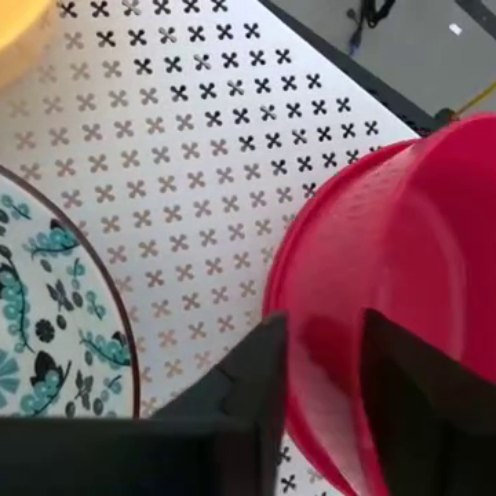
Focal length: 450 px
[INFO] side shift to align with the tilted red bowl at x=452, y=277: 5.3 cm right
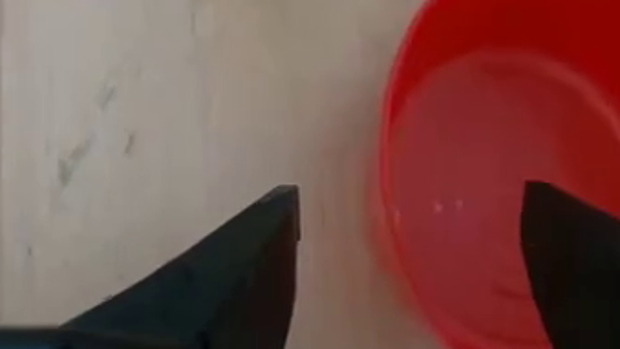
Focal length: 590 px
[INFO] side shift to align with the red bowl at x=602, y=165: 6.7 cm right
